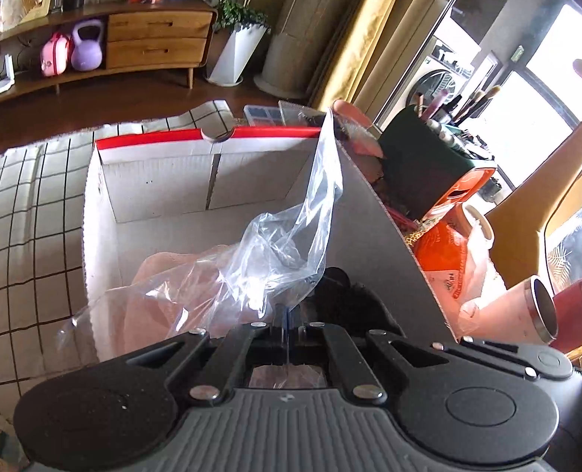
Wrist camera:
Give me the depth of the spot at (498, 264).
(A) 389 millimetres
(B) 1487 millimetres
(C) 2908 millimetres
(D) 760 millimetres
(D)

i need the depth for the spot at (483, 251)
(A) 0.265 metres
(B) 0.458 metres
(A)

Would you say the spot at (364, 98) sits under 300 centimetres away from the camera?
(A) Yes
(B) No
(A)

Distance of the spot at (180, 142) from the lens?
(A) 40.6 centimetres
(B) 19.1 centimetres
(B)

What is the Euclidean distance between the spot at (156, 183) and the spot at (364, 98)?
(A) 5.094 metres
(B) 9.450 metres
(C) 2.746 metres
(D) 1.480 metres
(D)

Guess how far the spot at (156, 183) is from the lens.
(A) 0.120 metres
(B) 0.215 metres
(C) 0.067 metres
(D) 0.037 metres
(B)

